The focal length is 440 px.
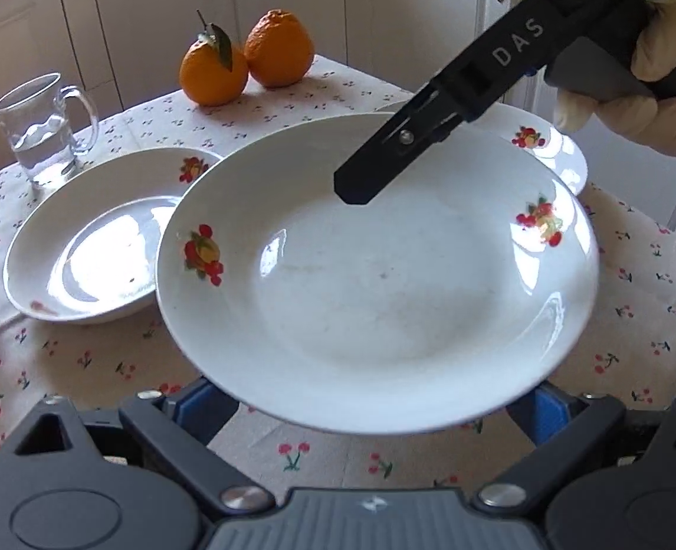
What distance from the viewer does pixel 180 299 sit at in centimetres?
14.8

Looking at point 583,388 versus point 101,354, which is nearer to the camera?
point 583,388

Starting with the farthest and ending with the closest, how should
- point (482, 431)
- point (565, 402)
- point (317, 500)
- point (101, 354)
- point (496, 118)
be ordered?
point (496, 118)
point (101, 354)
point (482, 431)
point (565, 402)
point (317, 500)

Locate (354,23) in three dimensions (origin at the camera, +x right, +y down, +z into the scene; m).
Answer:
(0.040, -0.801, 1.243)

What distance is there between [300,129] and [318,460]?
0.515 ft

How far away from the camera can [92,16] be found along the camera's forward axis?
827mm

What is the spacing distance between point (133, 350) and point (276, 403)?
6.02 inches

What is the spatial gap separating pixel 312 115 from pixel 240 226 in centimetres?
26.7

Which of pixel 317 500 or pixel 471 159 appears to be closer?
pixel 317 500

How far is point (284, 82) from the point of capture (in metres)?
0.474

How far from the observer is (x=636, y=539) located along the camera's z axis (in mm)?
42

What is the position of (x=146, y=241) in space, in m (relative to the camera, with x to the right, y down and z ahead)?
(-0.136, -0.023, 0.291)

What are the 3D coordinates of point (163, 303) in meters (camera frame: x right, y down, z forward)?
(-0.058, 0.009, 0.138)

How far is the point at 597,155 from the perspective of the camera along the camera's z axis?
814 mm

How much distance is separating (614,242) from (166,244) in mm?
279

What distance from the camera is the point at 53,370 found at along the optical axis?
0.721 feet

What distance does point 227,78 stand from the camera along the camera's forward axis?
427 mm

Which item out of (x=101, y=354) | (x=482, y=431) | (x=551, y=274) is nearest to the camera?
(x=551, y=274)

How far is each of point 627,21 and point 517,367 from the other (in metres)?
0.150

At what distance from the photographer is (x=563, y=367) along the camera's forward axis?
20.2 cm

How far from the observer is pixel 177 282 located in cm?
15.2

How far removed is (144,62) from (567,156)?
1.093m

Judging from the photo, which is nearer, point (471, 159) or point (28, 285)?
point (471, 159)
